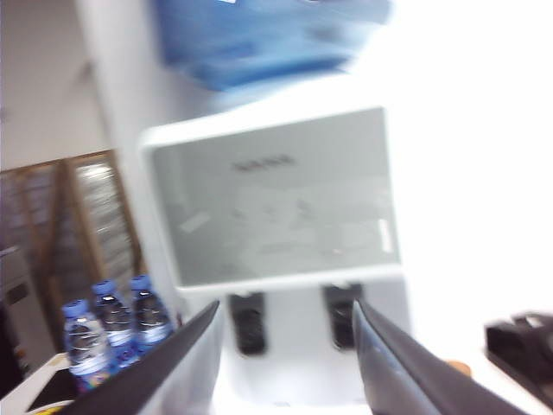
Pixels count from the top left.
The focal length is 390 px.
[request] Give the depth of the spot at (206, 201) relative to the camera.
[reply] Approximately 36.5 centimetres.
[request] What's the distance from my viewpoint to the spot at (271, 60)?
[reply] It's about 35.6 centimetres away.
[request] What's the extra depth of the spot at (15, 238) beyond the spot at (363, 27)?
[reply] Roughly 165.3 centimetres.
